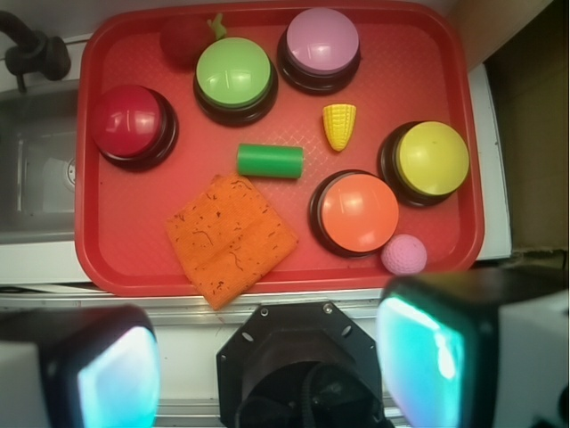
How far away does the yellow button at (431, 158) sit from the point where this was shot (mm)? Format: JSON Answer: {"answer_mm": 262}
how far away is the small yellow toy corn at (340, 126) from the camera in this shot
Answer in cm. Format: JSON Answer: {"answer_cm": 28.2}
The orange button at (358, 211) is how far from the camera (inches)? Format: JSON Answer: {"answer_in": 10.3}
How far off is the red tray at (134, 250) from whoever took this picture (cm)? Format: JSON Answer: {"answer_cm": 29.8}
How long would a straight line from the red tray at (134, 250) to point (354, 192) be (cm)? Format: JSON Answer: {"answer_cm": 22.5}
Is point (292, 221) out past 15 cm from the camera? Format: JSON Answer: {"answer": true}
